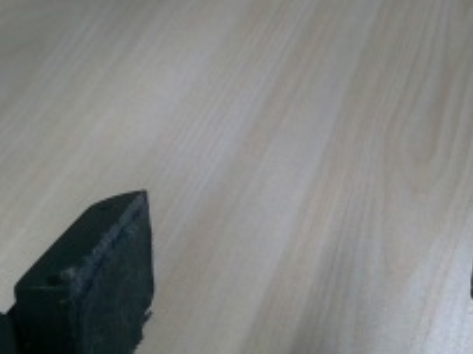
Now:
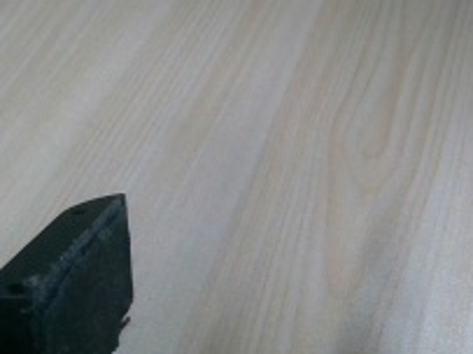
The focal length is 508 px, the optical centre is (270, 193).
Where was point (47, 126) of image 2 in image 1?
[134, 119]
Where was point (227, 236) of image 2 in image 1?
[297, 223]
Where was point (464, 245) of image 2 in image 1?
out of view
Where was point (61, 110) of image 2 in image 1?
[145, 105]
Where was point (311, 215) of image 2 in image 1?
[370, 208]
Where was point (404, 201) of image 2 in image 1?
[451, 201]
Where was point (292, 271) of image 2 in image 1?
[355, 256]
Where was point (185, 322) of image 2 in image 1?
[263, 295]
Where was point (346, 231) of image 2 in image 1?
[400, 224]
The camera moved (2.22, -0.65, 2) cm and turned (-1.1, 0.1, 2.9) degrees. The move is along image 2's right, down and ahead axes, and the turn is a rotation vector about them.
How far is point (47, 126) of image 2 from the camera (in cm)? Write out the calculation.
Match in image 1: (134, 119)
Lens distortion: small
Corrected for the turn = (134, 119) rotated by (1.1, -0.1, -2.9) degrees = (129, 116)
Parallax in x = 129 - 47 = 82 px
Pixels from centre = 129 - 270 = -141 px
Depth = (focal length * move right - pixels from centre * move ahead) / parallax = (508 * 2.22 - (-141) * 2) / 82 = (1127.76 - (-282)) / 82 = 1409.76 / 82 = 17.2 cm
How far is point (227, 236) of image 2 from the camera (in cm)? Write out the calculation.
Match in image 1: (297, 223)
Lens distortion: small
Corrected for the turn = (297, 223) rotated by (1.1, -0.1, -2.9) degrees = (297, 212)
Parallax in x = 297 - 227 = 70 px
Pixels from centre = 297 - 270 = 27 px
Depth = (focal length * move right - pixels from centre * move ahead) / parallax = (508 * 2.22 - 27 * 2) / 70 = (1127.76 - 54) / 70 = 1073.76 / 70 = 15.3 cm
